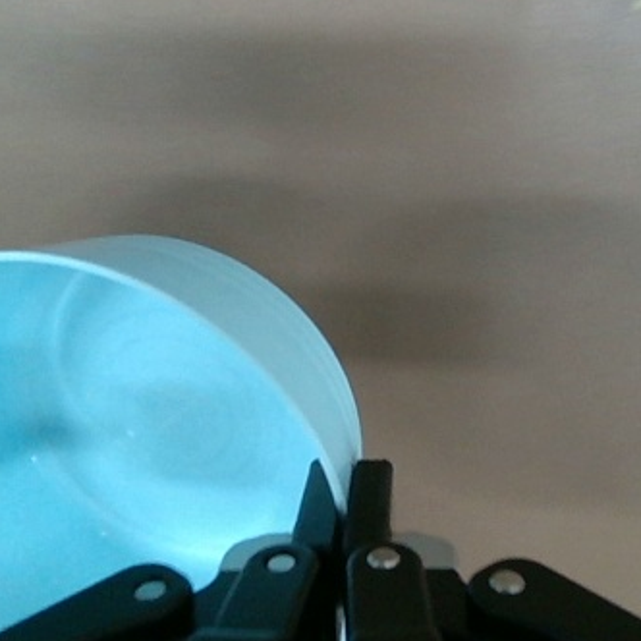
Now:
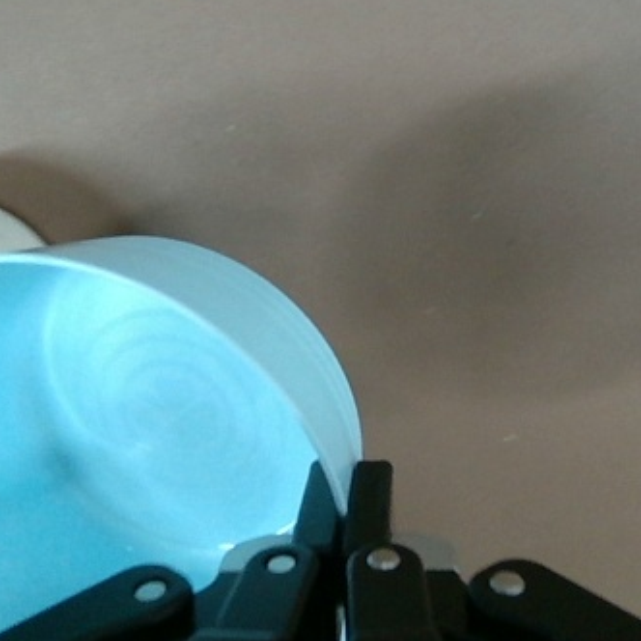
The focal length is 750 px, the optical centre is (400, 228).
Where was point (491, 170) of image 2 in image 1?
hidden
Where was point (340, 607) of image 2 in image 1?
on the gripper
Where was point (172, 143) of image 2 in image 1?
out of view
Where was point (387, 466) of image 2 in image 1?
on the gripper
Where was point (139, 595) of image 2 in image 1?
on the gripper
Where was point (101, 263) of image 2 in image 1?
moved
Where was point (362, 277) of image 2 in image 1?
out of view
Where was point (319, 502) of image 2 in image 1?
on the gripper
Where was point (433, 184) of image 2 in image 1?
out of view
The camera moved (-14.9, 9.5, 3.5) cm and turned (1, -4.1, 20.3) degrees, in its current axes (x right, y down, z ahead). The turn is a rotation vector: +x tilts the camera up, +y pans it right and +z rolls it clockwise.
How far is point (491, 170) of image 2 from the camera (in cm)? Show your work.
In image 1: hidden, so can't triangulate
Depth by eye ≈ 27.1 cm
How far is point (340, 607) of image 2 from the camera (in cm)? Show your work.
In image 1: it moves with the camera, so can't triangulate
Depth by eye ≈ 12.8 cm
